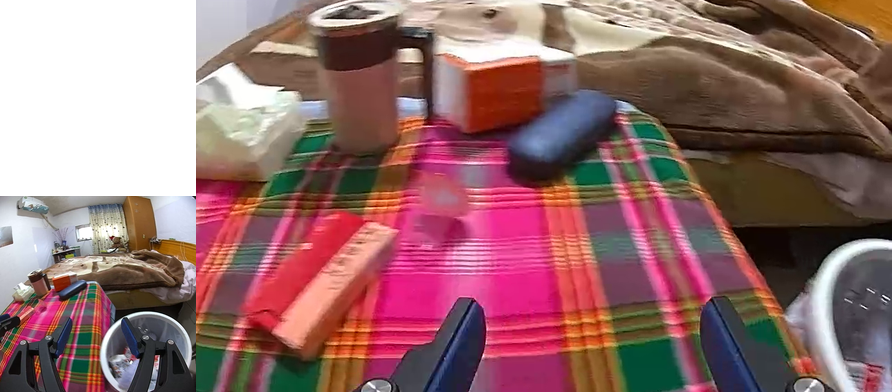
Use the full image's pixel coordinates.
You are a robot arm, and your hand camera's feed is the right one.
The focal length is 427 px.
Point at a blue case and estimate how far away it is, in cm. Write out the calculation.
Position in the image: (562, 138)
Opposite edges: (543, 112), (581, 161)
Size in the image = √((581 − 543)² + (161 − 112)²) = 62 px
Physical size ≈ 6.0 cm
Depth = focal length × physical size / size in the image = 427 × 6.0 / 62 = 41.3 cm
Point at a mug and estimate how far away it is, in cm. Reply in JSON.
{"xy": [359, 75], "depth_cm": 31.3}
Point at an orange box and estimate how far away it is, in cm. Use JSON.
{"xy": [497, 89], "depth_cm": 39.1}
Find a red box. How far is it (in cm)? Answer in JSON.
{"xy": [321, 283], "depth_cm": 21.8}
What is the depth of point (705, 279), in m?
0.29
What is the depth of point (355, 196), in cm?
31.5
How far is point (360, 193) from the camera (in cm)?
31.7
